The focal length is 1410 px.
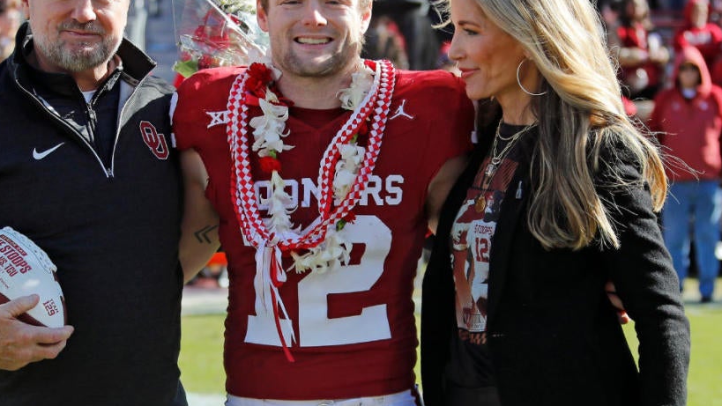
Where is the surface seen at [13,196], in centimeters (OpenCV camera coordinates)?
(-83, -1, 334)

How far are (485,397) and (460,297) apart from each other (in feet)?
0.85

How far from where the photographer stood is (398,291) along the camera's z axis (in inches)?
141

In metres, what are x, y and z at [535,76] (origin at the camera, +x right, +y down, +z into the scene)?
(0.42, -0.30, 3.40)

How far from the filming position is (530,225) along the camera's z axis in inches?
125

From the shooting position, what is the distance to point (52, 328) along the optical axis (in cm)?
317

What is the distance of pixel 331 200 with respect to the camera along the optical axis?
139 inches

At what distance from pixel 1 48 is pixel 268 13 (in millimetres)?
9882

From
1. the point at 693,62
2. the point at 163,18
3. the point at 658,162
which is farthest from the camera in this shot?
the point at 163,18

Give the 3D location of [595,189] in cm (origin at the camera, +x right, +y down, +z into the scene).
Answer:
(52, -3, 315)

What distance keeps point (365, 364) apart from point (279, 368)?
8.3 inches

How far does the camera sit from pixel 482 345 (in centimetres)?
332

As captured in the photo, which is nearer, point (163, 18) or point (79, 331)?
point (79, 331)

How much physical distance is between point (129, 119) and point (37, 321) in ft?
1.98

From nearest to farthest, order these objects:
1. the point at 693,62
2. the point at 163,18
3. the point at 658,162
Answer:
the point at 658,162
the point at 693,62
the point at 163,18

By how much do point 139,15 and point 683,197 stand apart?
19.7 feet

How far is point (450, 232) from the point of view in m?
3.44

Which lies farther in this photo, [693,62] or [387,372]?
[693,62]

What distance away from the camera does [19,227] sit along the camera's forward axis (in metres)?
3.34

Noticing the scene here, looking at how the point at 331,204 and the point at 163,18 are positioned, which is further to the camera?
the point at 163,18

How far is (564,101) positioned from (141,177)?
3.40ft

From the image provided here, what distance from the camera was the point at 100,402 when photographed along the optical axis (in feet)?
10.9

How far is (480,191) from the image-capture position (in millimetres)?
3413
